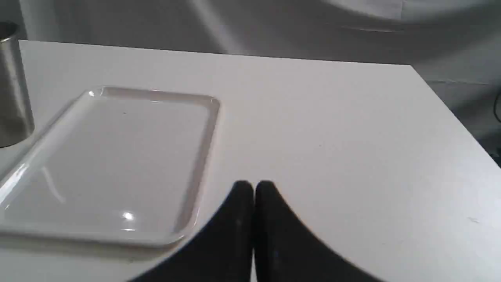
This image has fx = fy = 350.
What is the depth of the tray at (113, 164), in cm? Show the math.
Actual size ≈ 19.7 cm
Edges: (20, 155), (203, 173)
Size in pixels = √((203 - 20)² + (173 - 155)²) = 184 px
Distance from the camera = focal length · actual size / size in pixels = 350 · 19.7 / 184 = 37.5 cm
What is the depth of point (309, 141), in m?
0.462
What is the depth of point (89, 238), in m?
0.301
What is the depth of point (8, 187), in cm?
34.1
